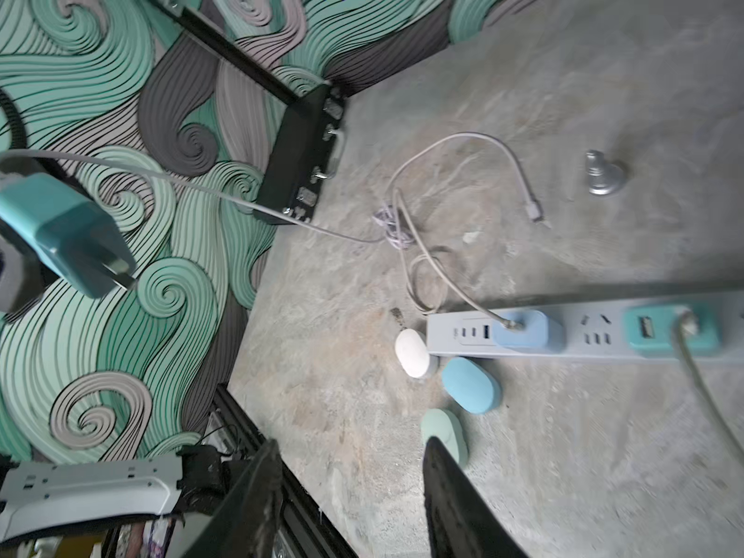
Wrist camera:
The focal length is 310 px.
Query: In this wrist-cam shot, should you move up or down to point straight at the teal charger seen at (x=74, y=237)?
Result: Up, as the camera sees it.
Query: The teal charger seen at (x=74, y=237): how far in front of the fingers, along the direction the hand points?
Result: 2.9 in forward.
Query: For the next grasp on the teal charger seen at (x=74, y=237), shift left or shift right?
Result: I'd say left.
